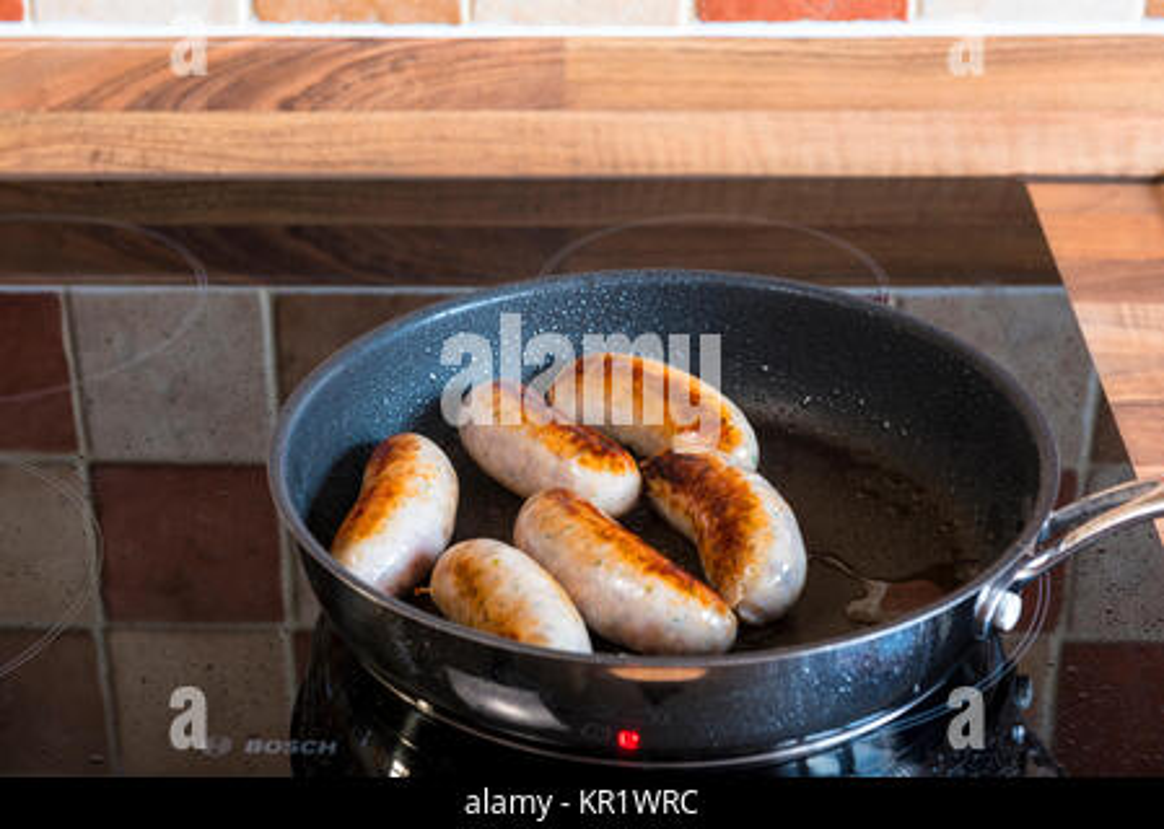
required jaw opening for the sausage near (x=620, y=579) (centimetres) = 3.3
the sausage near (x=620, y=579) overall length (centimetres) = 8.3
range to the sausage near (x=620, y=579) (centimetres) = 72.3
